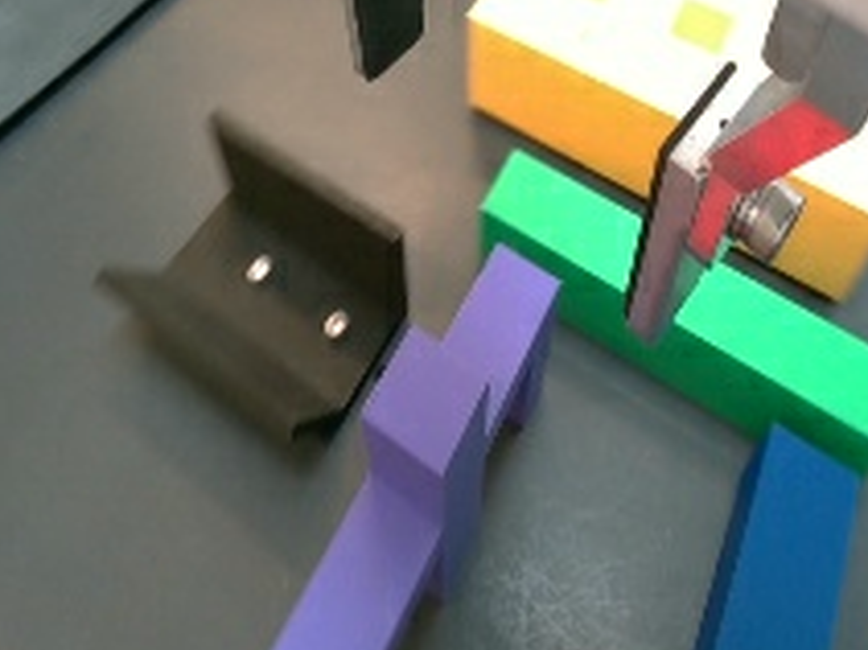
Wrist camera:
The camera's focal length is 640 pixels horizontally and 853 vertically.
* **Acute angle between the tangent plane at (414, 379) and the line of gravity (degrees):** 89°
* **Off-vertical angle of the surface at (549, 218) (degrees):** 90°
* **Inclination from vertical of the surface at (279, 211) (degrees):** 4°
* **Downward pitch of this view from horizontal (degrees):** 57°
